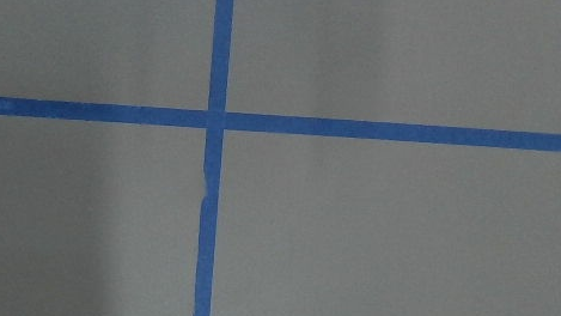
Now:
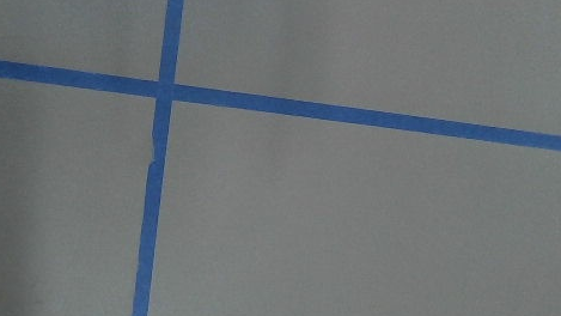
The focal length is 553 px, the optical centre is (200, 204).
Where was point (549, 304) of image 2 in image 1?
out of view
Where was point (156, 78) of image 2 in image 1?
[205, 107]
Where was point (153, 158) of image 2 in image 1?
[206, 192]
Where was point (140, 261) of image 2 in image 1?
[196, 300]
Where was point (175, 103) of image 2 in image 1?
[226, 132]
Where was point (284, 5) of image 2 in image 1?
[342, 17]
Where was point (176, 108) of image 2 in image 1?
[227, 137]
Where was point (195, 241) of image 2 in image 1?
[254, 277]
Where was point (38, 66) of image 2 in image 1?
[82, 103]
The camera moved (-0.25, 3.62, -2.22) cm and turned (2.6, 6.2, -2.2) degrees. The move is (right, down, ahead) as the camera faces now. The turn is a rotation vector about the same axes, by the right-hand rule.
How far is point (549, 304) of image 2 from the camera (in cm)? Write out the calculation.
In image 1: out of view, so can't triangulate
Depth by eye ≈ 39.8 cm
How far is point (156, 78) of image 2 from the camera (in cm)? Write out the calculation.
In image 1: (205, 107)
Lens distortion: small
Corrected for the turn = (205, 107) rotated by (-2.6, -6.2, 2.2) degrees = (148, 131)
Shift in y = 131 - 78 = 53 px
Pixels from centre = 131 - 204 = -73 px
Depth = (focal length · move down - pixels from centre · move ahead) / shift = (553 · 3.62 - (-73) · (-2.22)) / 53 = (2001.86 - 162.06) / 53 = 1839.8 / 53 = 34.7 cm
